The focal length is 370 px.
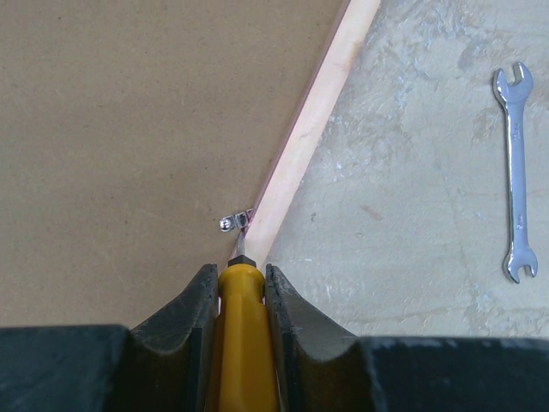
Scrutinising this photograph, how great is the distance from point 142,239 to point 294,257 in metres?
0.086

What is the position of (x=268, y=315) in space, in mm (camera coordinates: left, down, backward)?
(2, 35, -118)

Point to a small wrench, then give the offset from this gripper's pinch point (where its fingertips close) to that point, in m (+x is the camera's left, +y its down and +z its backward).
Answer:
(515, 171), offset (-0.163, -0.050, -0.096)

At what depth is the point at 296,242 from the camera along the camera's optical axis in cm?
21.7

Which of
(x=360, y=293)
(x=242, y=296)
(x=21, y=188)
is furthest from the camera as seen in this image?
(x=360, y=293)

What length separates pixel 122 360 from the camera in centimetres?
3.9

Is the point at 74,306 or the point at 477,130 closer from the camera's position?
the point at 74,306

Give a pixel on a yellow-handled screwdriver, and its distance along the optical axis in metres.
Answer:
(243,343), 0.105 metres

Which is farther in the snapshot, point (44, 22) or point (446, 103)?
point (446, 103)

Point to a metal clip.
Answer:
(234,221)

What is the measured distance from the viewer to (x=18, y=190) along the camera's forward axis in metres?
0.175

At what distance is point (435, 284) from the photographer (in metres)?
0.238

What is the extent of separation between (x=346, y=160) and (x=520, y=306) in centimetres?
15.3

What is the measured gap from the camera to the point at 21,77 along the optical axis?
0.175 m

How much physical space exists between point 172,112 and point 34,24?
8.1cm

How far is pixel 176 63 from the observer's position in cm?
18.9

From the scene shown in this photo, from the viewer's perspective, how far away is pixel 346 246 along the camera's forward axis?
0.224 metres

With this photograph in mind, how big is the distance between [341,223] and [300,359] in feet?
0.522

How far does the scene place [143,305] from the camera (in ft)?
0.625

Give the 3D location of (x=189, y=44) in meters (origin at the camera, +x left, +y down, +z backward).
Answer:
(0.044, -0.083, -0.190)
